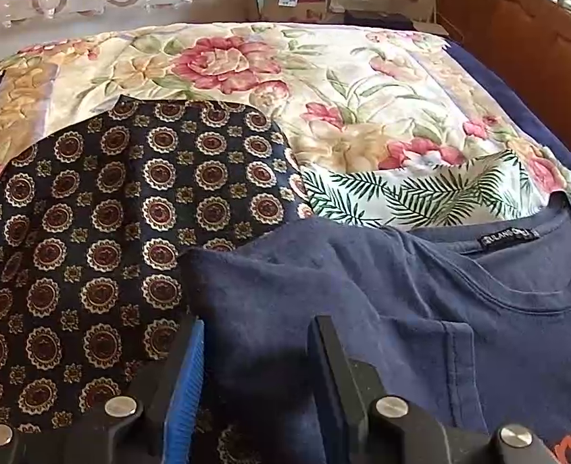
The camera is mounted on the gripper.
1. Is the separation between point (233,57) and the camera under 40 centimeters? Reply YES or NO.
NO.
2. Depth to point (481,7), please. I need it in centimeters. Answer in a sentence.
From the viewpoint of this photo, point (481,7) is 159.5 centimeters away.
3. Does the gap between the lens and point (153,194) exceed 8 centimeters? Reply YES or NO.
YES.
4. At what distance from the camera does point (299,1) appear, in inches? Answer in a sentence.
Point (299,1) appears at a camera distance of 60.3 inches.
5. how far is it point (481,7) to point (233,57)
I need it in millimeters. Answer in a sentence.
Measured point to point, point (481,7) and point (233,57) are 1357 millimeters apart.
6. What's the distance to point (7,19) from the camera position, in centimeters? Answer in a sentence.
From the viewpoint of this photo, point (7,19) is 136.9 centimeters away.
